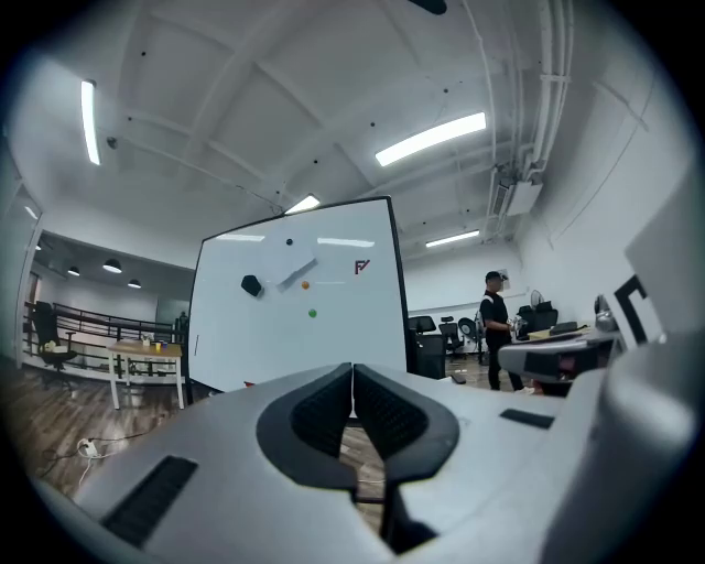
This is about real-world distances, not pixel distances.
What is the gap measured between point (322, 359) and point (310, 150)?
306.8 cm

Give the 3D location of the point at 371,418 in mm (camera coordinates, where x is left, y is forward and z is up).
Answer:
(-12, 83, -82)

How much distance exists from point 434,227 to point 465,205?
3.319 feet

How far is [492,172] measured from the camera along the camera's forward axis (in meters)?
1.865

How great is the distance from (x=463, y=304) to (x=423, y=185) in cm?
347.3

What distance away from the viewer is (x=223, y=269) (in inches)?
31.08

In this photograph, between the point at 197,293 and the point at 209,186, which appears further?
the point at 209,186

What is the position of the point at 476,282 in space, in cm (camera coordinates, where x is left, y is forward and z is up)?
(-360.0, 417.6, -1.7)

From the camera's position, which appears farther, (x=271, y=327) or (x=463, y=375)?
(x=463, y=375)

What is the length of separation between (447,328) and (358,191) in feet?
13.658

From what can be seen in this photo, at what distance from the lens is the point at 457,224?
3876 millimetres

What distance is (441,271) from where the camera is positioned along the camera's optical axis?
4737 millimetres

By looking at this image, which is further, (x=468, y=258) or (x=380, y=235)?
(x=468, y=258)

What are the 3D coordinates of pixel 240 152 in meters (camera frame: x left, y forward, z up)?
(1.907, 2.086, 2.216)

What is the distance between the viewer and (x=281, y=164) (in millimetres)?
2483

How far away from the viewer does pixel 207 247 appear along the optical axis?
0.874m

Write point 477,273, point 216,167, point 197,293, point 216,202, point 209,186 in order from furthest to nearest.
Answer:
point 477,273 > point 216,202 > point 209,186 > point 216,167 > point 197,293

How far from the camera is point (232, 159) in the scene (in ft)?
7.019

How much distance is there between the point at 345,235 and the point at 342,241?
3.4 cm

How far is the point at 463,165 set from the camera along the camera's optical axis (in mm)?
2197

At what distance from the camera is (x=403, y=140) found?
1.357m

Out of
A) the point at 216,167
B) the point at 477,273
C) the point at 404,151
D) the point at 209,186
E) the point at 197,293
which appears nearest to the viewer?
the point at 197,293

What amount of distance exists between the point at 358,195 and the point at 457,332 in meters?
4.289
